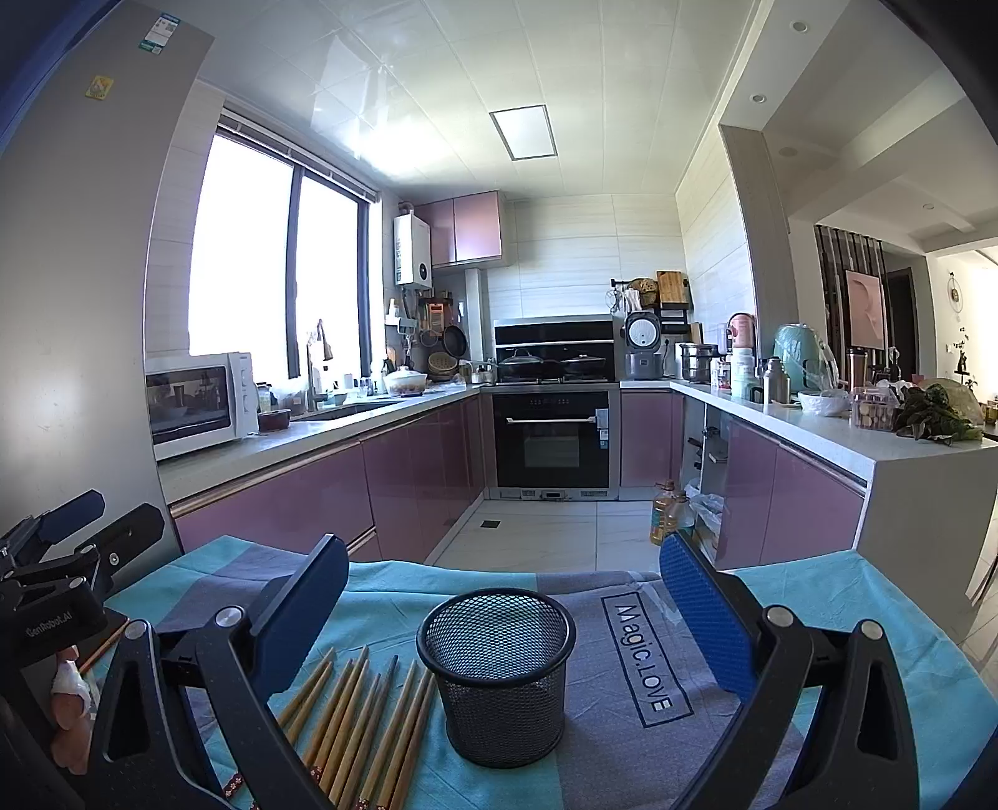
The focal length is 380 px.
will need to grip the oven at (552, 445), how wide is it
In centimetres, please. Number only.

88

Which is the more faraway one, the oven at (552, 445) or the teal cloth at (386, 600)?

oven

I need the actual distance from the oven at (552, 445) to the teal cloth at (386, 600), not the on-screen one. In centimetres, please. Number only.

219

